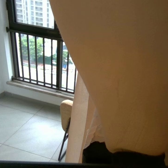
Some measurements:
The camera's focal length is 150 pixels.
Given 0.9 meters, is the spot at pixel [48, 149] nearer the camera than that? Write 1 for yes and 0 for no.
0

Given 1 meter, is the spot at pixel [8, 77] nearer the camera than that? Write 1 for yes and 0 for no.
0

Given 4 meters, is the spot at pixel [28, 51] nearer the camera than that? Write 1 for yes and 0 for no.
1

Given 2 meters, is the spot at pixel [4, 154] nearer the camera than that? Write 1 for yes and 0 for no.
1

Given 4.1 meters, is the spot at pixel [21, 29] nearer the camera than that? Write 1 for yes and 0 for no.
1

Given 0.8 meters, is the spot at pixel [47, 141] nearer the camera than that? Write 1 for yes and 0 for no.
0

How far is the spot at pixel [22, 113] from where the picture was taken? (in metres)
I'd estimate 2.22 meters.

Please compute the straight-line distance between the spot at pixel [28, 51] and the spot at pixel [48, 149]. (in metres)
1.37 meters

